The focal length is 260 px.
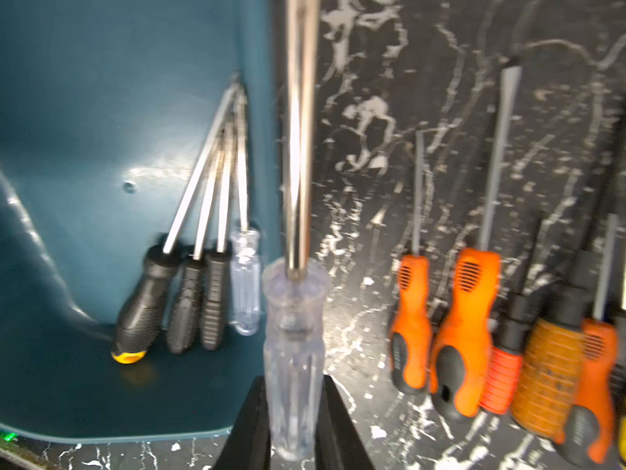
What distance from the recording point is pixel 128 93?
0.132m

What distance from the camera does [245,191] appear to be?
0.155 m

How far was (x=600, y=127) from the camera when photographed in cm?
15.7

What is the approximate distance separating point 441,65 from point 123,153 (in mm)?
188

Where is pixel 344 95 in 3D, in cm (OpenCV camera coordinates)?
(1.9, -8.1, 16.6)

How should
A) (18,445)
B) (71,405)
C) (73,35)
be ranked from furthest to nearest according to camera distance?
(18,445) > (71,405) > (73,35)

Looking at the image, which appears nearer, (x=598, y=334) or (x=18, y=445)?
(x=598, y=334)

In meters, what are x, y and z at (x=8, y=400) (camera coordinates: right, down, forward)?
(-0.168, 0.085, 0.132)

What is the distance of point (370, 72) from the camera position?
16.2cm

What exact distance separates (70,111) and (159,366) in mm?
151

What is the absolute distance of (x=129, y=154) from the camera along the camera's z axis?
0.143 metres

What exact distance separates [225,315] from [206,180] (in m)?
0.085

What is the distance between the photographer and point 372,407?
0.203 meters

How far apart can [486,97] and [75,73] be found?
22.3cm

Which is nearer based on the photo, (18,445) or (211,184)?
(211,184)

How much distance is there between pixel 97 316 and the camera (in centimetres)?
17.8

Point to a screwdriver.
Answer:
(293, 325)

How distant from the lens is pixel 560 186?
165 millimetres
